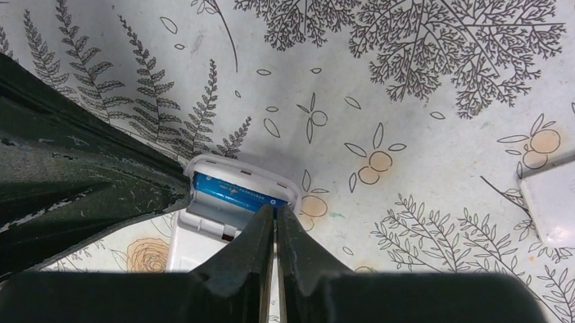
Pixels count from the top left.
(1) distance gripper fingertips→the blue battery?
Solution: 15mm
